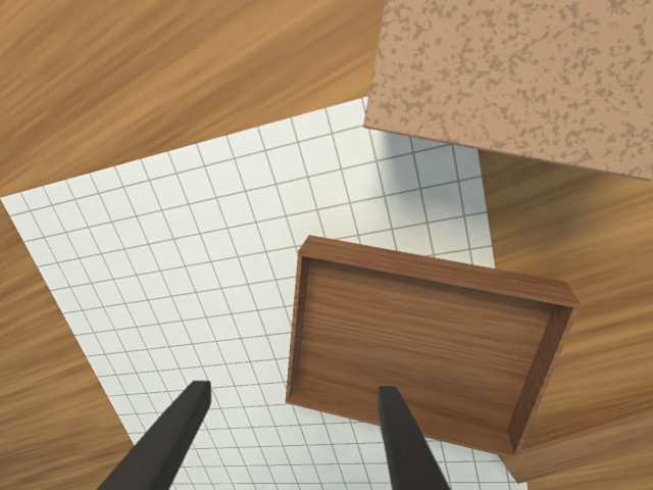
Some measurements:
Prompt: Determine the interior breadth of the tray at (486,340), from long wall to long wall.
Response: approximately 9 cm

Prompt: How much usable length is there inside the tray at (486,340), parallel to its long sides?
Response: approximately 12 cm

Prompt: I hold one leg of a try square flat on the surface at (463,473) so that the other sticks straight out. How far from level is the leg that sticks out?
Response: approximately 90°

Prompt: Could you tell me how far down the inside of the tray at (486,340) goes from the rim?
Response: approximately 2 cm

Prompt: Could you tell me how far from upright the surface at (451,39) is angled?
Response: approximately 90°

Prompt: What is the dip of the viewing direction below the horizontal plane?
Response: approximately 64°

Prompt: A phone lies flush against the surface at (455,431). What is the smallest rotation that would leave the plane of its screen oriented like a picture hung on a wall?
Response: approximately 0°

